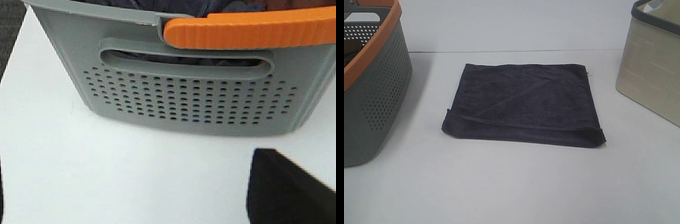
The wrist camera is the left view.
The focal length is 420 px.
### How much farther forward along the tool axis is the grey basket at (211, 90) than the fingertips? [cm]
19.8

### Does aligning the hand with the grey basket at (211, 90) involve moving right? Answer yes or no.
yes

